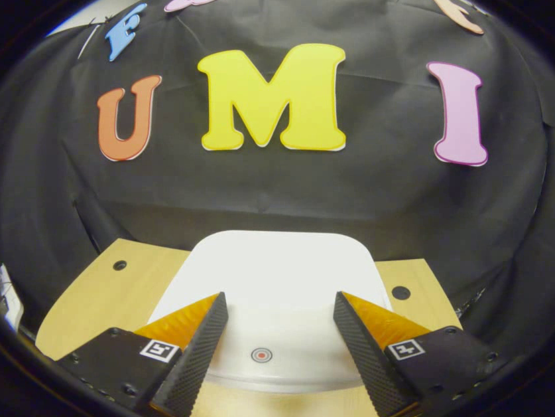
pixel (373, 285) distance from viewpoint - 187mm
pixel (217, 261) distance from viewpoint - 233mm
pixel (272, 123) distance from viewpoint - 449mm
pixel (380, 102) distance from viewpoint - 374mm
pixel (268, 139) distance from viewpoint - 471mm
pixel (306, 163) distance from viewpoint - 483mm
